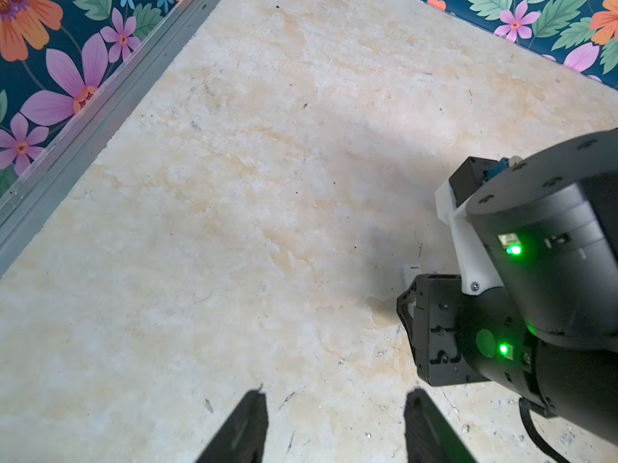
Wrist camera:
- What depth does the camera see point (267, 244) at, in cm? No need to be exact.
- 31 centimeters
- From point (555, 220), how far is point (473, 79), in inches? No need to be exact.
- 16 inches
